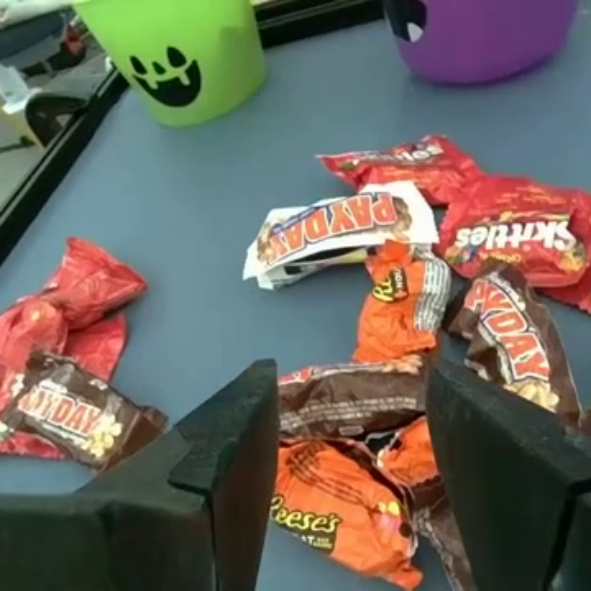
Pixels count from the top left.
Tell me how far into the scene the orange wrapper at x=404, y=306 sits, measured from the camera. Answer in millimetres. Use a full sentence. The range from the camera to the orange wrapper at x=404, y=306 is 229 mm.
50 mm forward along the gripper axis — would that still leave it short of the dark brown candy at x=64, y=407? Yes
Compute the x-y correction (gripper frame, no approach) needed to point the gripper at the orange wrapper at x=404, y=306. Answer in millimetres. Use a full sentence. In the end effector's frame, pointing the fingers straight at the orange wrapper at x=404, y=306 calls for a shift of 32 mm to the right and 25 mm down.
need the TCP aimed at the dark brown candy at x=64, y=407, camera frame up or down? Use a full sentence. In the wrist camera image, pointing straight at the dark brown candy at x=64, y=407 requires the gripper to move down.
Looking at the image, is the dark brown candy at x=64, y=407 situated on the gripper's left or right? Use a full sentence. With respect to the fingers, the dark brown candy at x=64, y=407 is located on the left.
